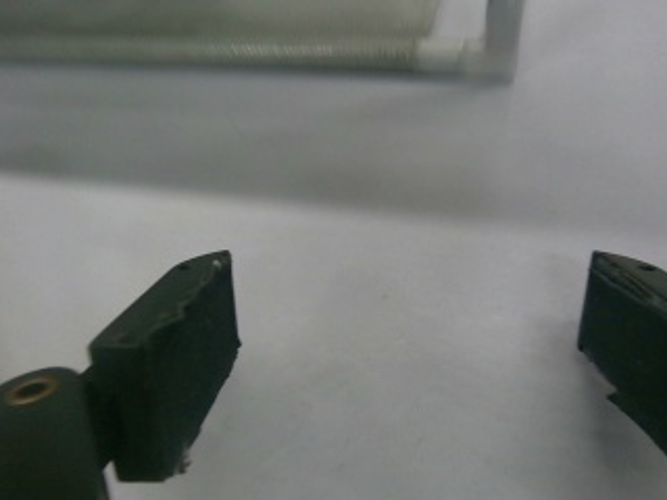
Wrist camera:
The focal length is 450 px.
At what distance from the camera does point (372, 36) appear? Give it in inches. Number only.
7
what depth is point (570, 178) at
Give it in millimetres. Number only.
130
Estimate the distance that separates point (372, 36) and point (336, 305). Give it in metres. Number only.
0.12
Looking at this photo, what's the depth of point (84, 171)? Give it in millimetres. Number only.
174
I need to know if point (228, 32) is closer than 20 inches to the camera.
Yes.
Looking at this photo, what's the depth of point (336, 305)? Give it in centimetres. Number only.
12
